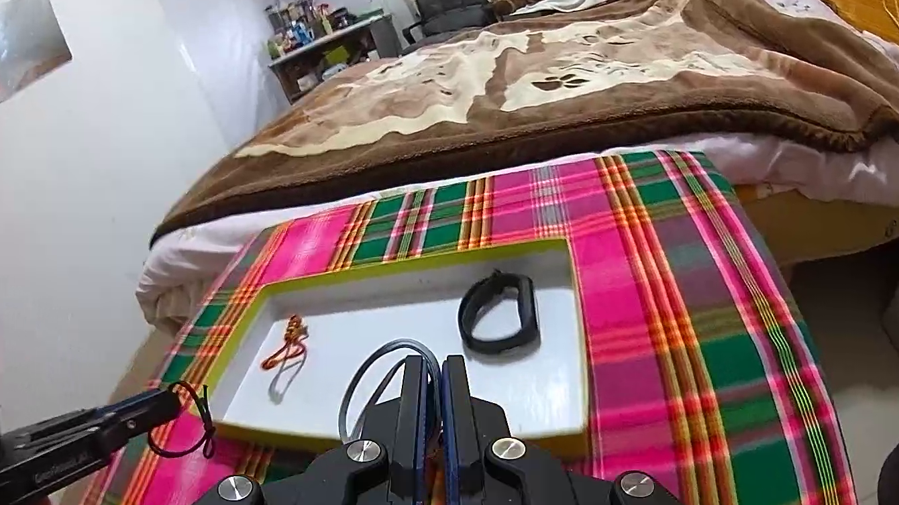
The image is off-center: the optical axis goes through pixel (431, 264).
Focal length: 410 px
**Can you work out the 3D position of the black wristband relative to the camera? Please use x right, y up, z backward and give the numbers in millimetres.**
(49, -13, -297)

